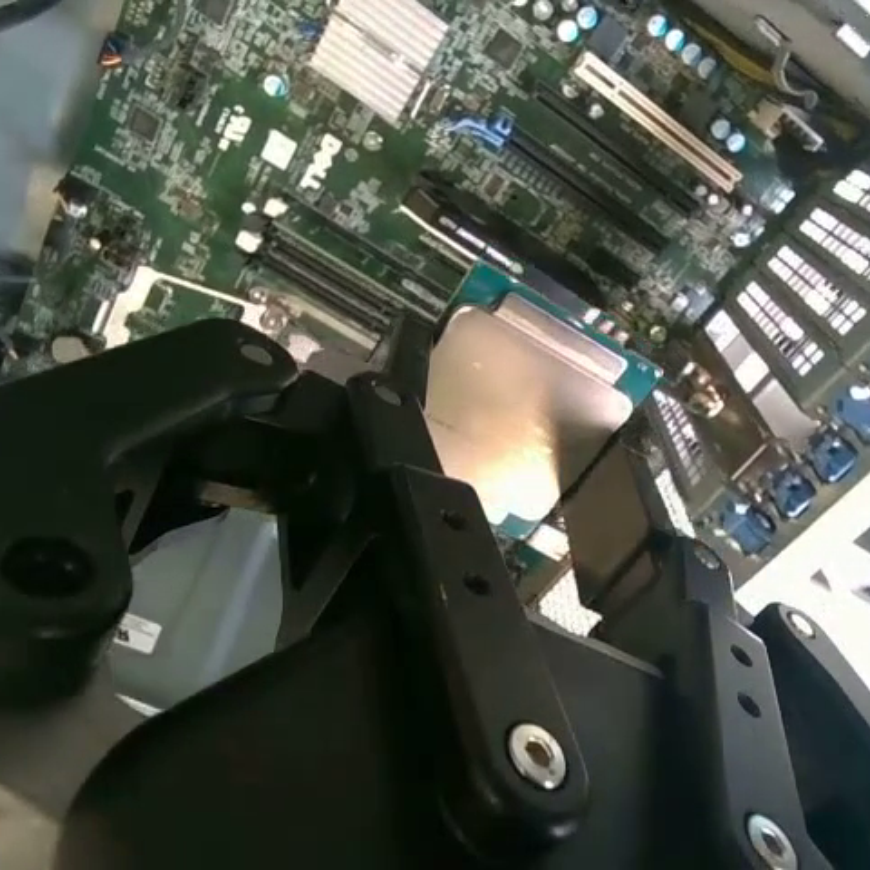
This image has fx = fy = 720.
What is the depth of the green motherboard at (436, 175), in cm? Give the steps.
Actual span: about 32.3 cm
Edges: (69, 175), (783, 175)
Span in pixels = 783 - 69 = 714 px
Distance from the camera = focal length * actual span / span in pixels = 720 * 32.3 / 714 = 32.6 cm
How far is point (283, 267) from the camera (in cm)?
34.1
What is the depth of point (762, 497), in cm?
27.6
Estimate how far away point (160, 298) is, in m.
0.352
